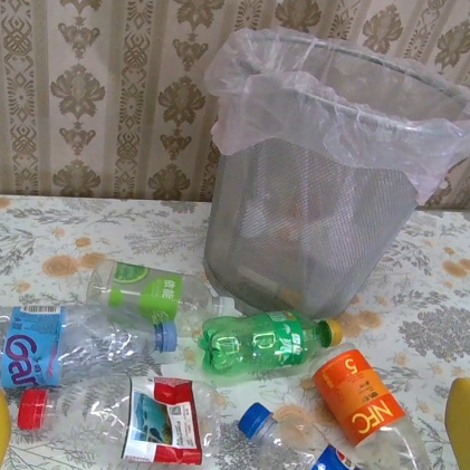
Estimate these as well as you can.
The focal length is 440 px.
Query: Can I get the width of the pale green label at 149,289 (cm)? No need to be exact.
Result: 5 centimeters
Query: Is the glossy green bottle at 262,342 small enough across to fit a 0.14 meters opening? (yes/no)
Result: yes
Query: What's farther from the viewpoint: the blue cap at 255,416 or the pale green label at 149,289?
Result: the pale green label
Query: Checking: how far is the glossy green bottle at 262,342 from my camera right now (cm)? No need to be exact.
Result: 44 centimeters
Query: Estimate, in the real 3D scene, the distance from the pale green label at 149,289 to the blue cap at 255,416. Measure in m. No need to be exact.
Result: 0.17 meters
